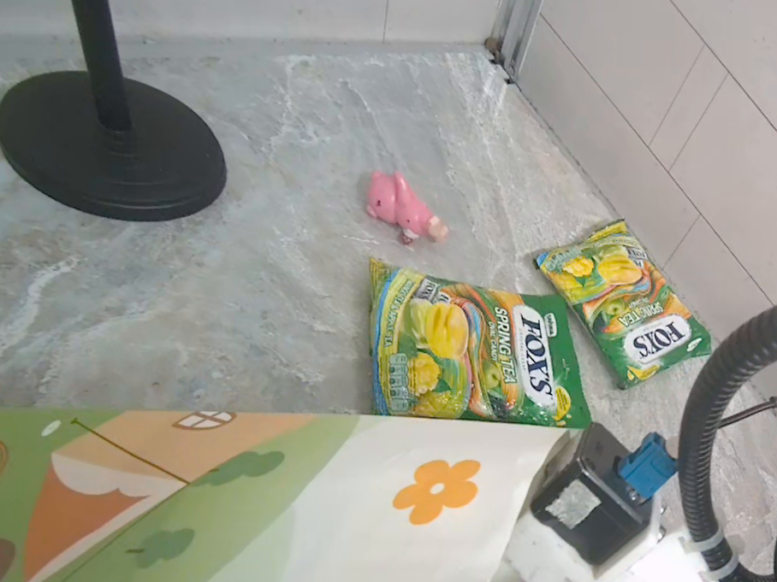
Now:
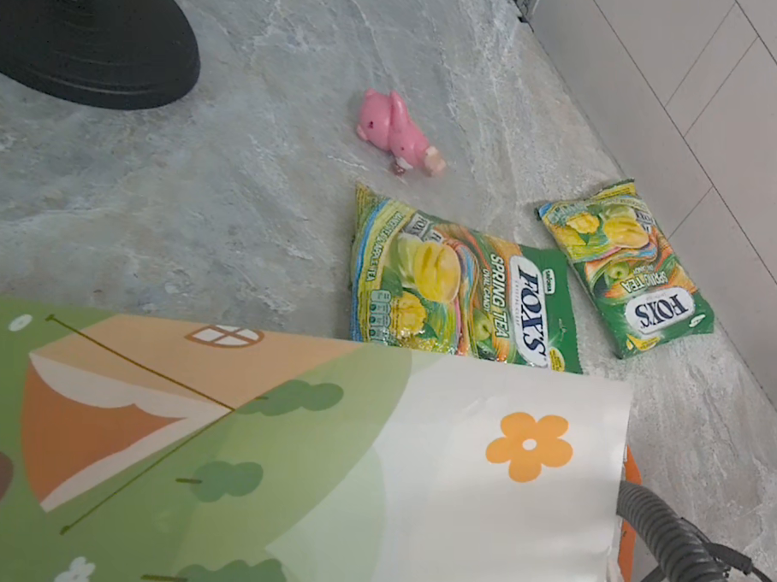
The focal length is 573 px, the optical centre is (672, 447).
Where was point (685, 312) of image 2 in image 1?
[681, 338]
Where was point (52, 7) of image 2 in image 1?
[100, 140]
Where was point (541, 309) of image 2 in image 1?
[545, 352]
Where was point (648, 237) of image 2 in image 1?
[641, 271]
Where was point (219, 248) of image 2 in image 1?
[254, 332]
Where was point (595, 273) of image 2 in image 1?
[593, 312]
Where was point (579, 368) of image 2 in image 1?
[585, 403]
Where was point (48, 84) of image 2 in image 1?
[101, 208]
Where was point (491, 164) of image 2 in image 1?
[490, 221]
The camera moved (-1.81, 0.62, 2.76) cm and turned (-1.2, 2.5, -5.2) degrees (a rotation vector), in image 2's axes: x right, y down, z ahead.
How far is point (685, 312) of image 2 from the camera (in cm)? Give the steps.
Match in image 1: (681, 338)
Lens distortion: small, but non-square pixels can throw off triangulation
Depth by eye ~ 56.5 cm
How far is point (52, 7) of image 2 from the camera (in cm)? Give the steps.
Match in image 1: (100, 140)
Lens distortion: small, but non-square pixels can throw off triangulation
Depth by eye ~ 33.4 cm
